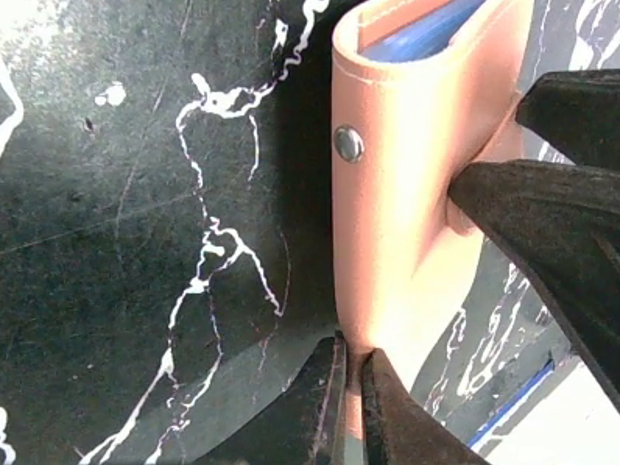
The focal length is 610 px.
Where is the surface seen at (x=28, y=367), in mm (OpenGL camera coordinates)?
(-48, -23, -106)

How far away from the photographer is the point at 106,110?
0.09 m

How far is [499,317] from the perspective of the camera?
285 mm

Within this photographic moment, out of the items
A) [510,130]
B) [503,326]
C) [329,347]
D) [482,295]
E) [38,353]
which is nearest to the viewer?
[38,353]

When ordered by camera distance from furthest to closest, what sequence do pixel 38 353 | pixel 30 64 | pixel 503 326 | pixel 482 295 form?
pixel 503 326 → pixel 482 295 → pixel 38 353 → pixel 30 64

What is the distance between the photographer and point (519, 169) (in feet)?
0.43

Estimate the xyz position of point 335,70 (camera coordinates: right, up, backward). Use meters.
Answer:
(0.004, 0.027, -0.104)

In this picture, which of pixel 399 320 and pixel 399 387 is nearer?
pixel 399 387

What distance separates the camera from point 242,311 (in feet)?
0.46

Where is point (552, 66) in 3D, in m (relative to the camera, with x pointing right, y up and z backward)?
(0.077, 0.053, -0.192)

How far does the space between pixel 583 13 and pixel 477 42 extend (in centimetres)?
9.8

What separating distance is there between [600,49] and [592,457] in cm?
83.2

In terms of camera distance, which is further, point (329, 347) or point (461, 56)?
point (329, 347)

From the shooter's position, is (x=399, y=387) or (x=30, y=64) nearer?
(x=30, y=64)

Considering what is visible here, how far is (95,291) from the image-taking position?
108 mm

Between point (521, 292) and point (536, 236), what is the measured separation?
169 mm

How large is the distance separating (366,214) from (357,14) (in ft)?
0.12

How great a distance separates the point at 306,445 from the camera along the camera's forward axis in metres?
0.08

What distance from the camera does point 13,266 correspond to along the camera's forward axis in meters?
0.10

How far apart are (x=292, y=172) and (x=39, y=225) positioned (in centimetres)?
5.2

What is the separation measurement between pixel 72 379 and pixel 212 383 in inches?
1.53

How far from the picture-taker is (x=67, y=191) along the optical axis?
9.6 centimetres

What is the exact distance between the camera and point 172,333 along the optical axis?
0.13 meters
